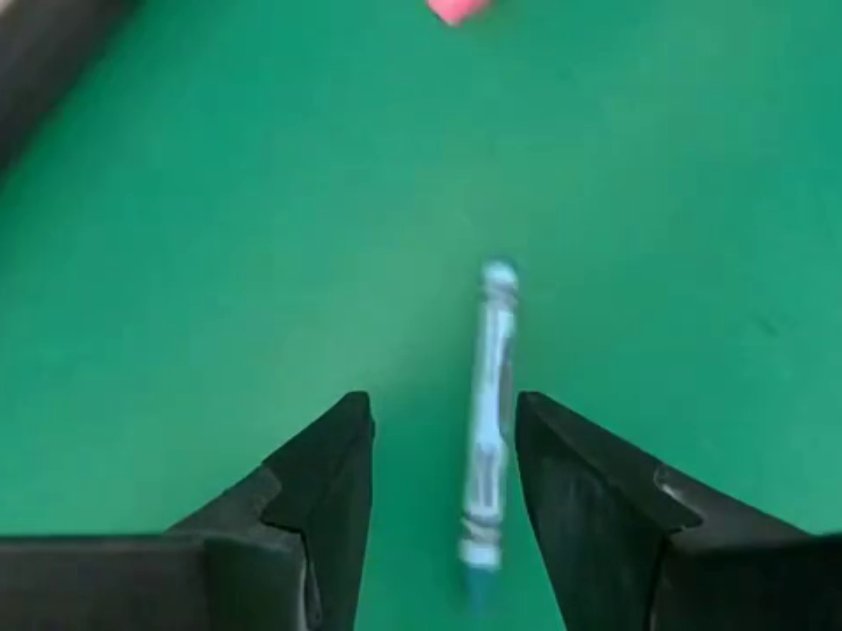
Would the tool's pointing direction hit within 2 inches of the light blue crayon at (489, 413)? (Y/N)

Y.

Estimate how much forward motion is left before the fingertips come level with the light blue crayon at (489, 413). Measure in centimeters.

4.1 centimeters.

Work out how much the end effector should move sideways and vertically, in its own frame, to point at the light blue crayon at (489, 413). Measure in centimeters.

1.6 centimeters to the right, then 2.1 centimeters down.

